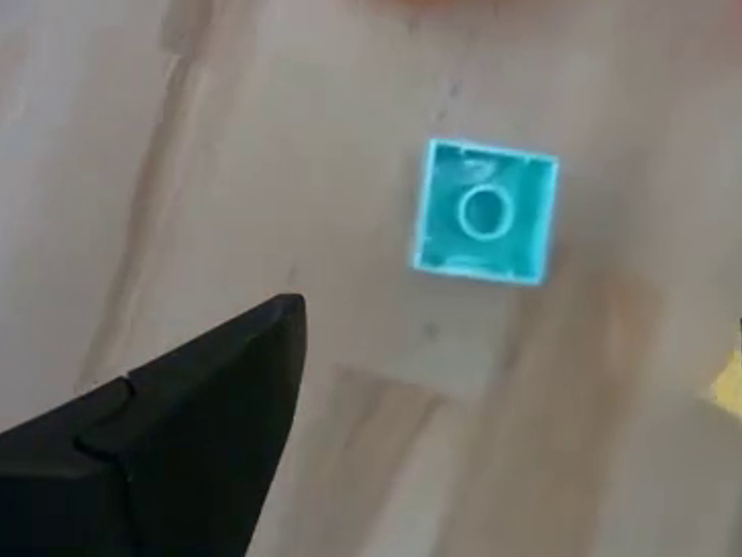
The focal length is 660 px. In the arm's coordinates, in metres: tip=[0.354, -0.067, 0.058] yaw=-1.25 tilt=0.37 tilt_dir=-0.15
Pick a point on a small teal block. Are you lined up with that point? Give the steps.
Small teal block: at (488, 213)
Going straight down, the gripper lands at: (469, 278)
Offset right in the picture ≈ 0.005 m
Offset up in the picture ≈ 0.015 m
Picture right, in the arm's axes = (cos(yaw), sin(yaw)) = (cos(-1.25), sin(-1.25)) = (0.315, -0.949)
Picture up, in the arm's axes = (-sin(yaw), cos(yaw)) = (0.949, 0.315)
Move = offset right × picture right + offset up × picture up = 0.005 × (0.315, -0.949) + 0.015 × (0.949, 0.315) = (0.016, 0.000) m
Goal = tip + move = (0.354, -0.067) + (0.016, 0.000) = (0.370, -0.067) m
Length of the move = √(0.016² + 0.000²) = 0.016 m
Lined up (within 0.02 m)? 0.016 < 0.02, so yes
